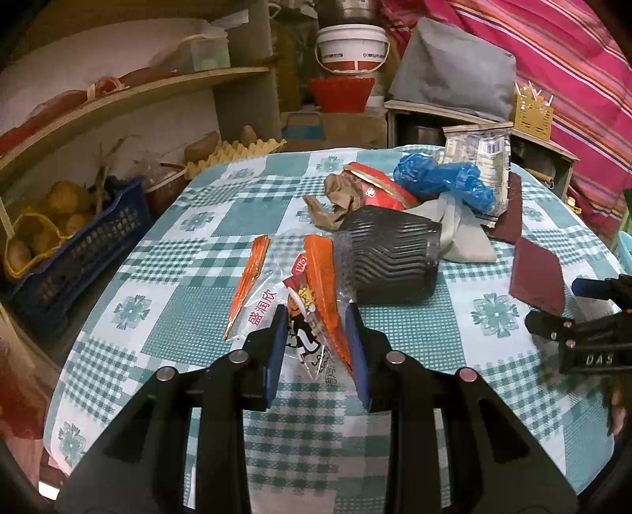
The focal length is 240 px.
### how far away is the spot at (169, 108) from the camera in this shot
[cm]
Around 56.2cm.

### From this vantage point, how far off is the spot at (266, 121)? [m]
Roughly 0.725m from the viewpoint.

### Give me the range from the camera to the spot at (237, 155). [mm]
Somewhere near 665mm.

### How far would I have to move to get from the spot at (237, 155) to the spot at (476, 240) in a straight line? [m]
approx 0.669m

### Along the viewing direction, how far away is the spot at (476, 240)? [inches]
It's 7.7in away.

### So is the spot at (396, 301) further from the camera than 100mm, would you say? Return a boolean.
true

